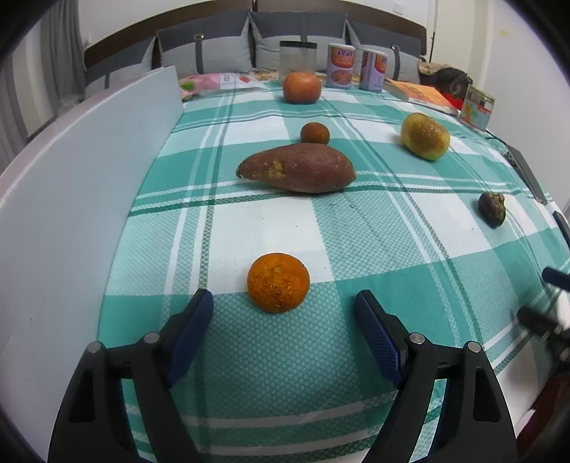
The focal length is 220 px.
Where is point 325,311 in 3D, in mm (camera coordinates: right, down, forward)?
(23, 41, 113)

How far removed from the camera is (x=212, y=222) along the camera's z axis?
0.511 feet

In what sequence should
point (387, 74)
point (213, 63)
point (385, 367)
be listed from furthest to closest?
point (387, 74) → point (213, 63) → point (385, 367)

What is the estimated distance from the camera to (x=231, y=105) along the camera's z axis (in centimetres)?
33.5

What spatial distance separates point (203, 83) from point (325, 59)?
3.287ft

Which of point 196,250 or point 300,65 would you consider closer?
point 196,250

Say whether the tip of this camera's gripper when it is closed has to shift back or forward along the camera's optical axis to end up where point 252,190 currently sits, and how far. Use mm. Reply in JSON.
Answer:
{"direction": "forward", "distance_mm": 46}

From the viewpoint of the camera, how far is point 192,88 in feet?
1.201

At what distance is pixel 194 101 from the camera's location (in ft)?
1.245

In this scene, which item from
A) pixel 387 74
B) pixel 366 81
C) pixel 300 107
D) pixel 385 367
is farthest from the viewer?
pixel 387 74

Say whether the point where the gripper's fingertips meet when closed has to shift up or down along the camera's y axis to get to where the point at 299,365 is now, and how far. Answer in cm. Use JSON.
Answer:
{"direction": "down", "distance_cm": 2.9}

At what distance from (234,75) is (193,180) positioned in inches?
14.75

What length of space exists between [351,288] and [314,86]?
13.13 inches

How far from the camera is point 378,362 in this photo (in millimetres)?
76

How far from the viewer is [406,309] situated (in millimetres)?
111

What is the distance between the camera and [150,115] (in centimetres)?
19.9

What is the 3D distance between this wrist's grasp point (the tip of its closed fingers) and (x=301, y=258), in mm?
25

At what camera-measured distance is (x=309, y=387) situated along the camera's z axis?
87mm

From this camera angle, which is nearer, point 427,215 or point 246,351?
point 246,351

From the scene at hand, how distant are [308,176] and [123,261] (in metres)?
0.152

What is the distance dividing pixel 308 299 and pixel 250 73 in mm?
1229

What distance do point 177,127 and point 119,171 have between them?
7.15 inches

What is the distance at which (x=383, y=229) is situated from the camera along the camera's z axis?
0.150 m

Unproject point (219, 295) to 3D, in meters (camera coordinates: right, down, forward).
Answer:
(-0.036, 0.035, 0.120)

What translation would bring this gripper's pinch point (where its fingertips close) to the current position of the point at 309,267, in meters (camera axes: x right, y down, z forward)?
(0.016, -0.015, 0.001)

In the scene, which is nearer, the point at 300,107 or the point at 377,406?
the point at 377,406

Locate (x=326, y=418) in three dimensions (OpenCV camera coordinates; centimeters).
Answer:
(2.1, 8.7, 7.6)
